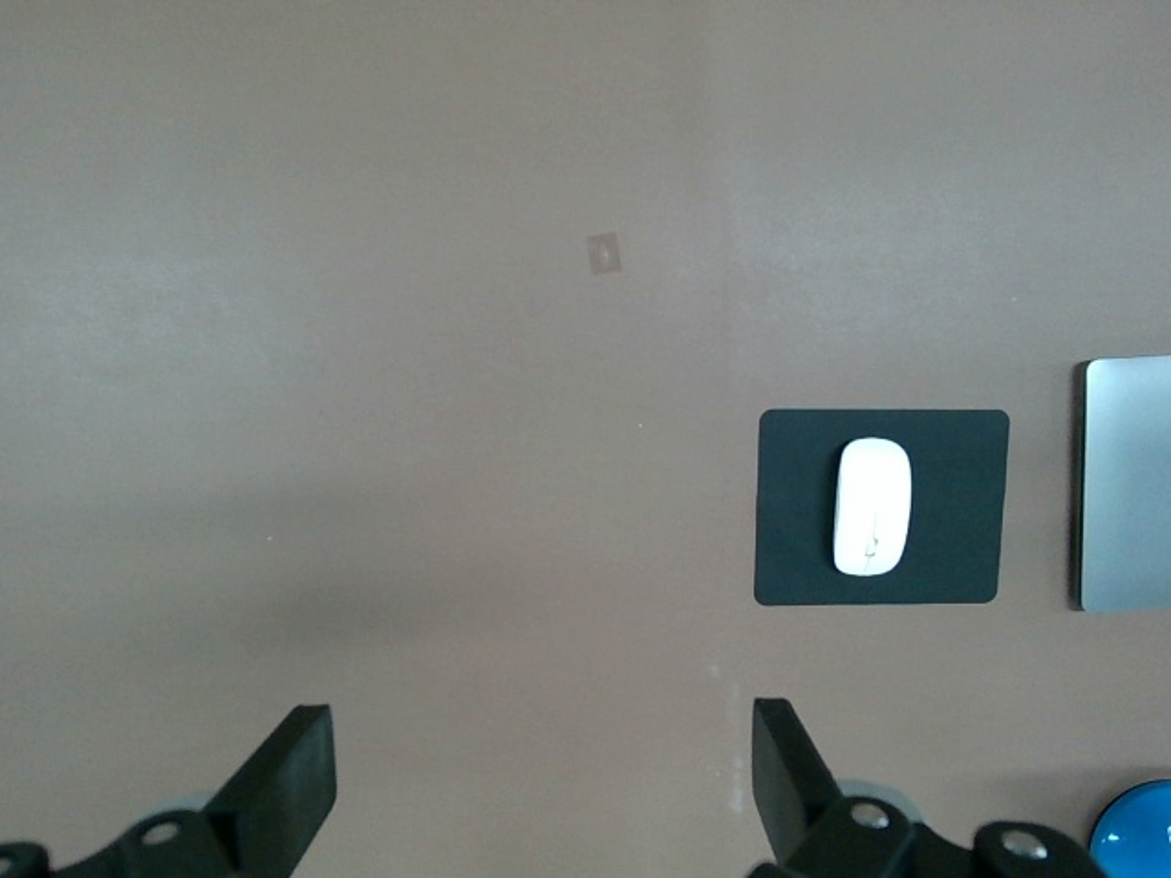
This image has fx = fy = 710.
**Question:** Width of the mouse at (871,511) please.
[1] 6.1 cm [2] 10.0 cm
**Answer:** 1

**Question:** Need depth of the mouse at (871,511) from the camera.
[1] 31.7 cm [2] 56.7 cm
**Answer:** 2

**Question:** The mouse at (871,511) length?
[1] 24.7 cm [2] 11.2 cm [3] 5.1 cm [4] 54.2 cm
**Answer:** 2

